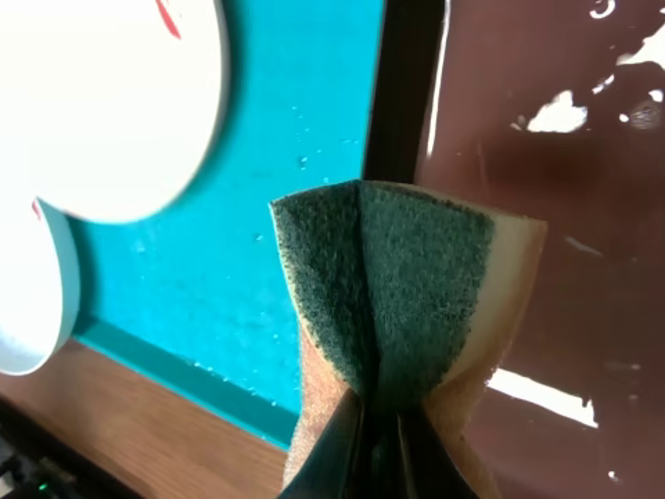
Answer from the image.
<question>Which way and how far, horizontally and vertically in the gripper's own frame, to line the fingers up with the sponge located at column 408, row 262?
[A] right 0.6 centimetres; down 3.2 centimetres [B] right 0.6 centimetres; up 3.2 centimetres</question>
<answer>[B]</answer>
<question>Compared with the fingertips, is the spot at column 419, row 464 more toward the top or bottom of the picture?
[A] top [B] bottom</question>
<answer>[B]</answer>
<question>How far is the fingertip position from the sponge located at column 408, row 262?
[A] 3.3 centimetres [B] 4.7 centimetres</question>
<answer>[A]</answer>
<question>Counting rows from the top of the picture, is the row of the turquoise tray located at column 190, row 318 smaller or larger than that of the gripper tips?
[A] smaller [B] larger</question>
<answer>[A]</answer>
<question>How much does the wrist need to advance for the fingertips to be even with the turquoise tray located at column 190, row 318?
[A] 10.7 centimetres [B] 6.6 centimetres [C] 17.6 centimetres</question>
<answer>[C]</answer>
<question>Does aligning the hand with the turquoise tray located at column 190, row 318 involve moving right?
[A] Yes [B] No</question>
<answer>[B]</answer>
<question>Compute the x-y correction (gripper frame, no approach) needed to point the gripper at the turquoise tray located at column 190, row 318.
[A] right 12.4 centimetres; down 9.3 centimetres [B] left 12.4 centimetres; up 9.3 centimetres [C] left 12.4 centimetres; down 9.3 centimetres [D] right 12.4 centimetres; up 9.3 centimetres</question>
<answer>[C]</answer>
